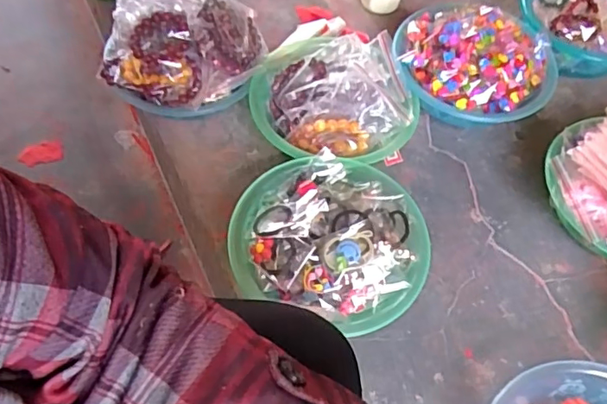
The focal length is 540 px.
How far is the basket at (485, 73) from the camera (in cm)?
82.4
